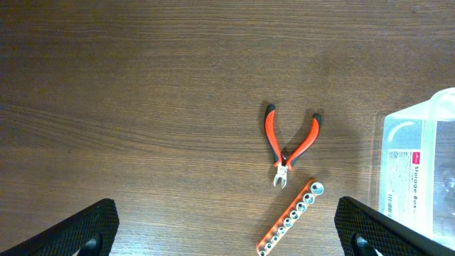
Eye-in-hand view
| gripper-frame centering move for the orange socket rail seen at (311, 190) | Right by 108 millimeters; down by 130 millimeters. |
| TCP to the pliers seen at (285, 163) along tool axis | 185 millimeters. |
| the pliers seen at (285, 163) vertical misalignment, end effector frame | Down by 105 millimeters. |
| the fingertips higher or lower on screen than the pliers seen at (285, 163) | Lower. |
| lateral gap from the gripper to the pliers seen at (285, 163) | Right by 76 millimeters. |
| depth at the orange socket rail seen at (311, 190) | 295 millimeters. |
